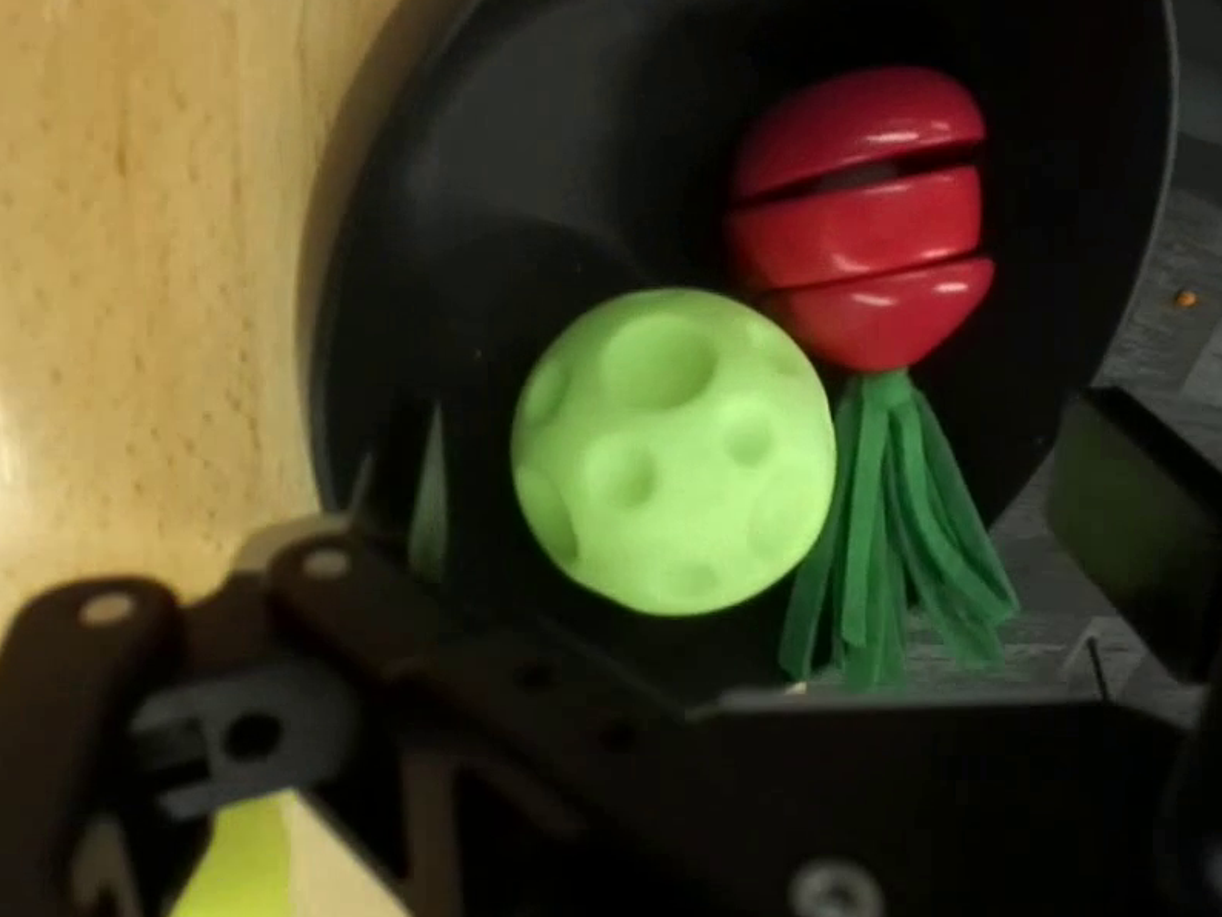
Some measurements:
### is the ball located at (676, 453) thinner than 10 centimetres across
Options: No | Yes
Yes

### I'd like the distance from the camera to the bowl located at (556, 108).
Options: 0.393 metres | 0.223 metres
0.223 metres

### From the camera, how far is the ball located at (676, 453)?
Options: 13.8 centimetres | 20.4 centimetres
20.4 centimetres

